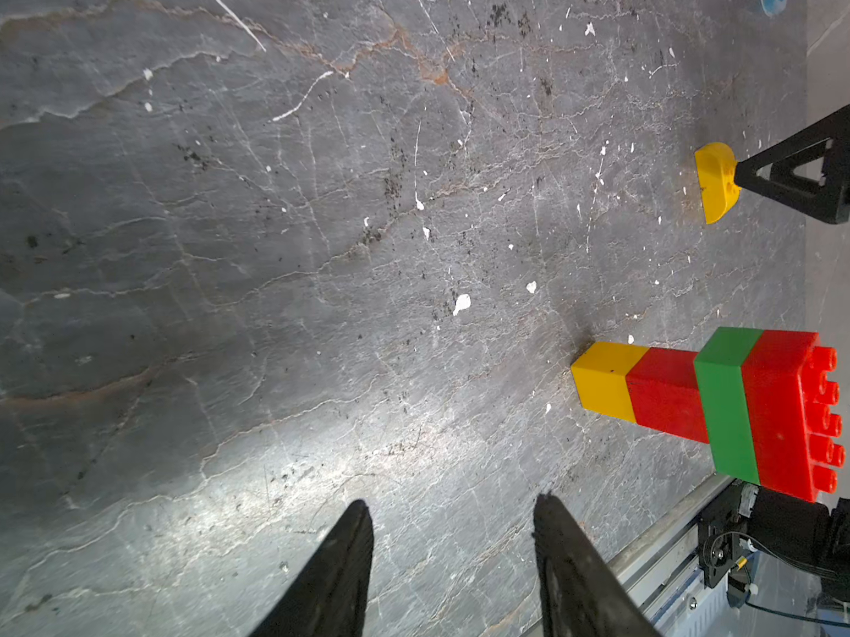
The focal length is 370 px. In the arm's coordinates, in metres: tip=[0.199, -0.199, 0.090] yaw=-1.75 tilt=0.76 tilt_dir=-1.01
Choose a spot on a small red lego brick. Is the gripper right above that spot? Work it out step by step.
Small red lego brick: pixel (791, 395)
Spot straight below the gripper: (350, 443)
Gap right in the image: about 0.143 m
Gap up in the image: about 0.020 m
Image right, in the arm's axes = (cos(yaw), sin(yaw)) = (cos(-1.75), sin(-1.75)) = (-0.178, -0.984)
Image up, in the arm's axes = (-sin(yaw), cos(yaw)) = (0.984, -0.178)
Move = gap right * image right + gap up * image up = 0.143 * (-0.178, -0.984) + 0.020 * (0.984, -0.178) = (-0.006, -0.144) m
New position = tip + move = (0.199, -0.199) + (-0.006, -0.144) = (0.193, -0.343) m
Length of the move = sqrt((-0.006)^2 + (-0.144)^2) = 0.144 m
Lined up (within 0.02 m)? 0.144 >= 0.02, so no
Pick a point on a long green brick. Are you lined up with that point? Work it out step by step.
Long green brick: pixel (718, 363)
Spot straight below the gripper: (350, 443)
Gap right in the image: about 0.139 m
Gap up in the image: about 0.030 m
Image right, in the arm's axes = (cos(yaw), sin(yaw)) = (cos(-1.75), sin(-1.75)) = (-0.178, -0.984)
Image up, in the arm's axes = (-sin(yaw), cos(yaw)) = (0.984, -0.178)
Move = gap right * image right + gap up * image up = 0.139 * (-0.178, -0.984) + 0.030 * (0.984, -0.178) = (0.005, -0.142) m
New position = tip + move = (0.199, -0.199) + (0.005, -0.142) = (0.204, -0.341) m
Length of the move = sqrt(0.005^2 + (-0.142)^2) = 0.142 m
Lined up (within 0.02 m)? 0.142 >= 0.02, so no
